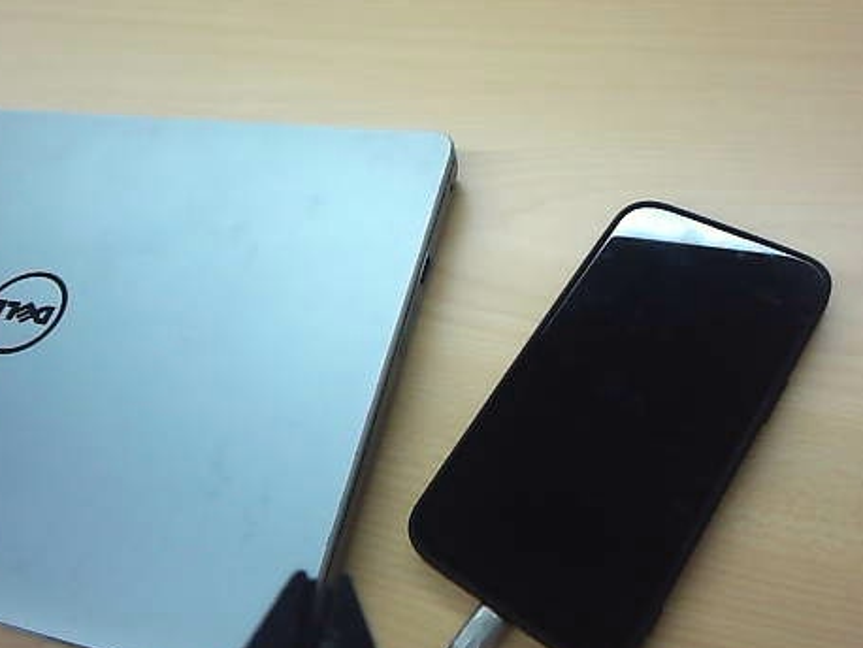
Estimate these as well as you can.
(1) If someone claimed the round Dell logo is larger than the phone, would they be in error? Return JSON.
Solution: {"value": "yes"}
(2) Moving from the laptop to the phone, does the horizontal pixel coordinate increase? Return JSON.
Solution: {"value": "yes"}
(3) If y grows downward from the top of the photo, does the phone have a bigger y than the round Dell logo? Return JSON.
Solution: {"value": "yes"}
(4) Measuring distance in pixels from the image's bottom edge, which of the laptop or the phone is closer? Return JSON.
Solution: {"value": "the phone"}
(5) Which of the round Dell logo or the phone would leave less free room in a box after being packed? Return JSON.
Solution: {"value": "the phone"}
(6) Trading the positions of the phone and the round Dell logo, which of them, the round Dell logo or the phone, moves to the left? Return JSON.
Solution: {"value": "the phone"}
